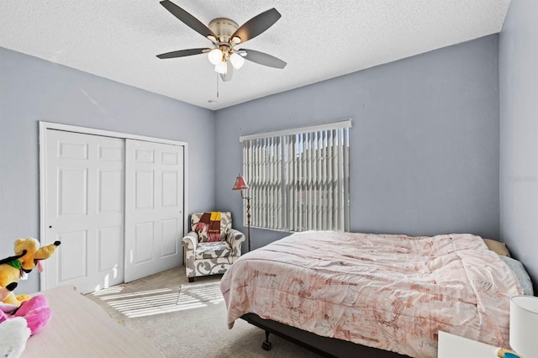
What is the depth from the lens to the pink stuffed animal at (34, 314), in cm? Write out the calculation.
Edges: (41, 294), (32, 335)
True span parallel to the image plane ≈ 18.5 cm
Span in pixels = √((41 - 32)² + (335 - 294)²) = 42 px
Focal length ≈ 250 px
Depth = focal length × true span / span in pixels = 250 × 18.5 / 42 = 110.1 cm
